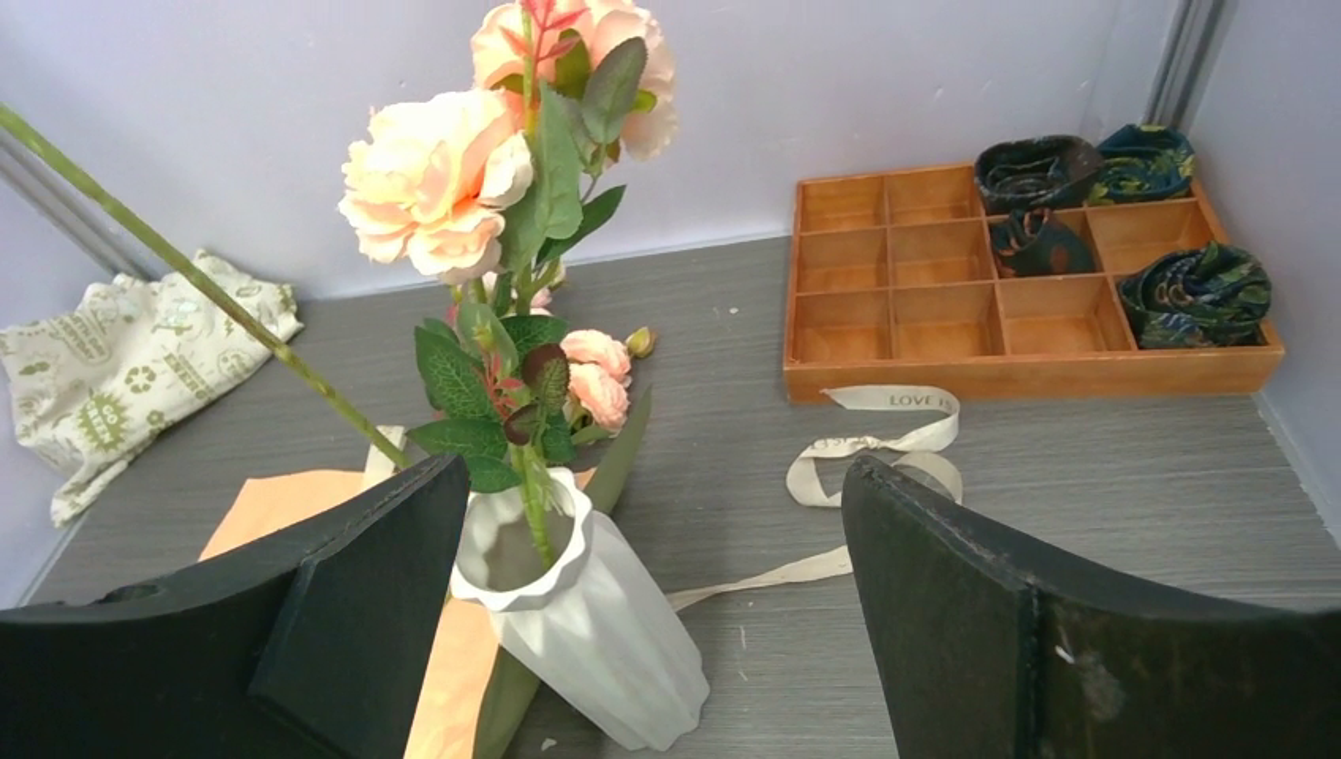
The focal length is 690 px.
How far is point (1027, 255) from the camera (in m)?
0.554
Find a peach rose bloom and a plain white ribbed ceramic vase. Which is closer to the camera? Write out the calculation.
Peach rose bloom: pixel (440, 173), depth ≈ 21.8 cm
Plain white ribbed ceramic vase: pixel (589, 625), depth ≈ 30.8 cm
Depths: 21.8 < 30.8
Closer: peach rose bloom
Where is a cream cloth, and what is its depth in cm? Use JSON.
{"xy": [124, 364], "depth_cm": 79.8}
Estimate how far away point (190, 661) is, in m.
0.064
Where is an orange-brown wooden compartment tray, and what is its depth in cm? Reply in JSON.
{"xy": [905, 312], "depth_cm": 60.7}
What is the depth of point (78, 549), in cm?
70.6
